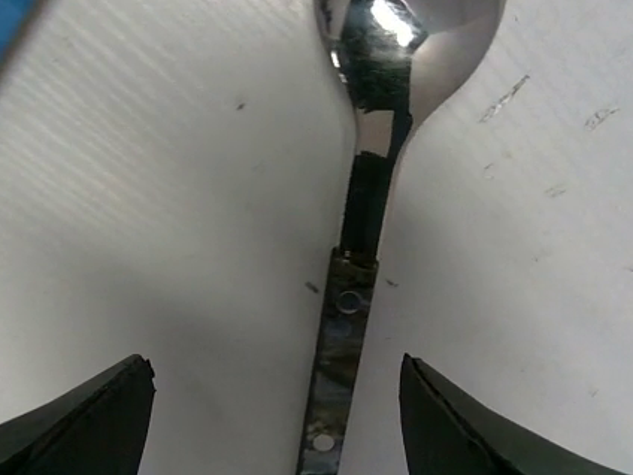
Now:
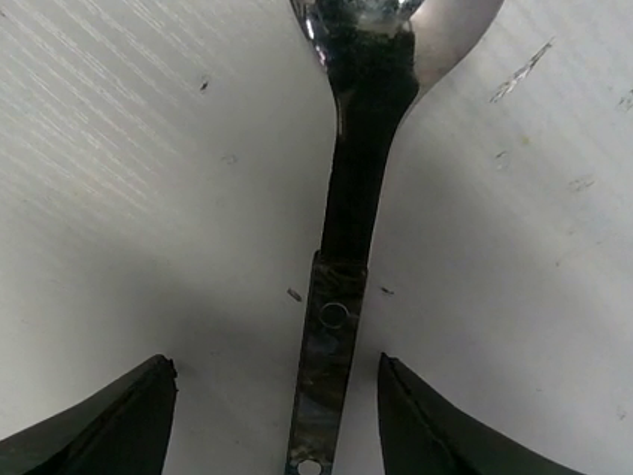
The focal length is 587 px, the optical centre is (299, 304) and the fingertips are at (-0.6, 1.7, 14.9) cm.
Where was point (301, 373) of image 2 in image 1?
[318, 355]
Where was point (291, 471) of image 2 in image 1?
[307, 445]
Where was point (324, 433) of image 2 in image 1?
[338, 409]
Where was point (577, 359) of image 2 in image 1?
[554, 342]
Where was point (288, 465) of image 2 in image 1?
[304, 439]
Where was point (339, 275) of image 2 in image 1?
[355, 267]
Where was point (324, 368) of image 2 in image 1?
[340, 349]
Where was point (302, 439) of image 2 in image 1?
[318, 415]
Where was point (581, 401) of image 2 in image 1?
[559, 380]
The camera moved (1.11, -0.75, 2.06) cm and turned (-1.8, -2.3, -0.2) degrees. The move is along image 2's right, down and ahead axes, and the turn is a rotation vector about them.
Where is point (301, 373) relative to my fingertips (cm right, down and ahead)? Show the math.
Match in image 1: (318, 355)
Lens distortion: small
Corrected for the turn = (318, 355) rotated by (1.8, 2.3, 0.2) degrees = (341, 337)
Disparity in x = 341 - 301 = 40 px
Pixels from centre = 341 - 299 = 42 px
Depth = (focal length · move right - pixels from centre · move ahead) / disparity = (587 · 1.11 - 42 · 2.06) / 40 = (651.57 - 86.52) / 40 = 565.05 / 40 = 14.1 cm
Right of the camera = (x - centre x) · depth / focal length = (301 - 299) · 14.1 / 587 = 0.0 cm
Down from the camera = (y - centre y) · depth / focal length = (373 - 304) · 14.1 / 587 = 1.7 cm
Offset = (right, down, depth) - fingertips = (0.0, 1.7, 14.1) - (-0.6, 1.7, 14.9) = (0.6, 0.0, -0.8) cm
Between the fingers? yes
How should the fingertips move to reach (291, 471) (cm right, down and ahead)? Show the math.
Match in image 1: (307, 445)
Lens distortion: small
Corrected for the turn = (307, 445) rotated by (1.8, 2.3, 0.2) degrees = (330, 426)
Disparity in y = 426 - 471 = -45 px
Pixels from centre = 426 - 304 = 122 px
Depth = (focal length · move down - pixels from centre · move ahead) / disparity = (587 · (-0.75) - 122 · 2.06) / (-45) = (-440.25 - 251.32) / (-45) = -691.57 / (-45) = 15.4 cm
Right of the camera = (x - centre x) · depth / focal length = (291 - 299) · 15.4 / 587 = -0.2 cm
Down from the camera = (y - centre y) · depth / focal length = (471 - 304) · 15.4 / 587 = 4.4 cm
Offset = (right, down, depth) - fingertips = (-0.2, 4.4, 15.4) - (-0.6, 1.7, 14.9) = (0.4, 2.7, 0.5) cm
Between the fingers? no
